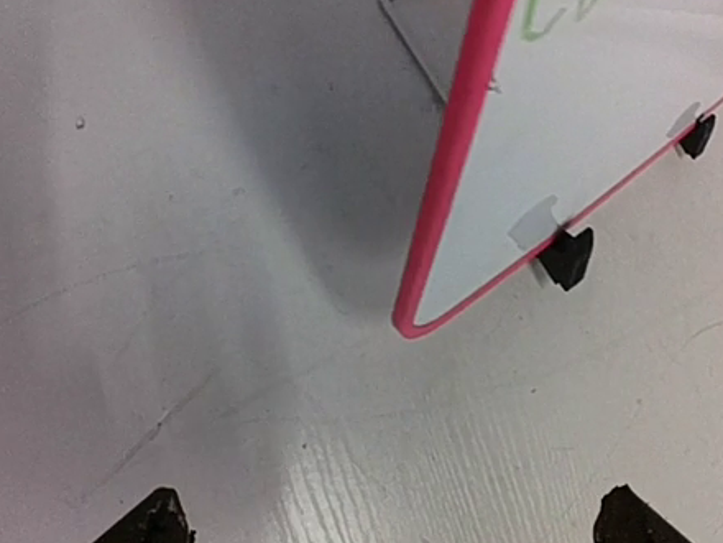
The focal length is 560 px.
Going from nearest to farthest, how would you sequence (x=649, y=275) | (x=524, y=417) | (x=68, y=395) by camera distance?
(x=68, y=395) → (x=524, y=417) → (x=649, y=275)

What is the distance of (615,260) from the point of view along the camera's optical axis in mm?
276

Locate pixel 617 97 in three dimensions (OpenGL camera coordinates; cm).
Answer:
(8.2, 5.5, -16.0)

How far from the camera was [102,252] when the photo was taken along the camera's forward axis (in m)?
0.193

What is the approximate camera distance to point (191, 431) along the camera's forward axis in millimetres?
191

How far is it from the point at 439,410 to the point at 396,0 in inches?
7.84

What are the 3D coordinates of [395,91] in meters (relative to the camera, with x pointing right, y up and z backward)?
(0.015, 0.083, -0.249)

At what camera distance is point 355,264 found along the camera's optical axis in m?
0.226

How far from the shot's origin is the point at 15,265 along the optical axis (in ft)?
0.592

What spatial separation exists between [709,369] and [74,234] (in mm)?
336

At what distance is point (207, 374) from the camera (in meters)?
0.198

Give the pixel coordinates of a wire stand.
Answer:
[409,43]

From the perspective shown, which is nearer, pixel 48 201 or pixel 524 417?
pixel 48 201

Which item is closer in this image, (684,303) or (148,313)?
(148,313)

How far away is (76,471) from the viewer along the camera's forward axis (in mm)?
174

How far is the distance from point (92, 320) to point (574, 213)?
7.89 inches

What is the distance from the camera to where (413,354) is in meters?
0.226

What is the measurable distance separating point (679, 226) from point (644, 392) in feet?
0.353
